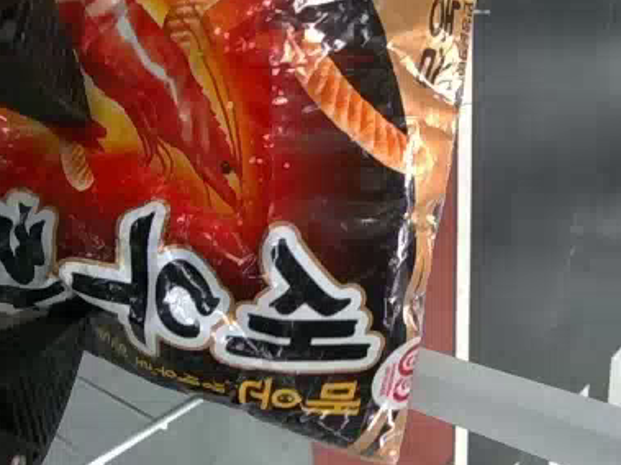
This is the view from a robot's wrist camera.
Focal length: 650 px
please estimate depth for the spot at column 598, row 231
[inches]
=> 145.2 inches.
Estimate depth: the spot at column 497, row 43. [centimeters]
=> 254.7 centimeters.
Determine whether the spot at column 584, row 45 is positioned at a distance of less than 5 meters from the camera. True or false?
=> True.
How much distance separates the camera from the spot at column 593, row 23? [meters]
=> 3.194 meters.
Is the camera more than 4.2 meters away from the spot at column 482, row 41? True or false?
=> False.
